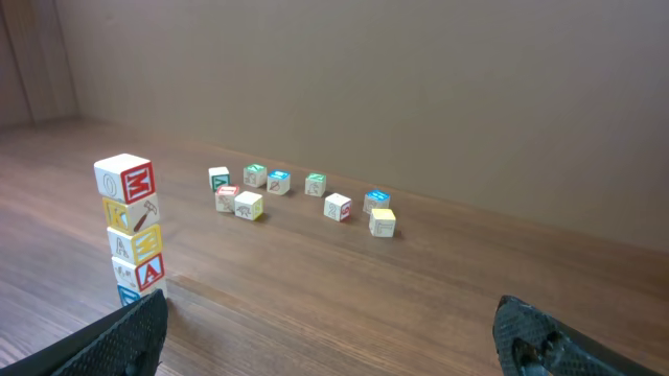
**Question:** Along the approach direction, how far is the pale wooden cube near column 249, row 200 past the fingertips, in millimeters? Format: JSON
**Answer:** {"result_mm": 368}

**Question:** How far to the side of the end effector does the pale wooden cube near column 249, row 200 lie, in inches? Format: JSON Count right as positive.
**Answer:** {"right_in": -4.8}

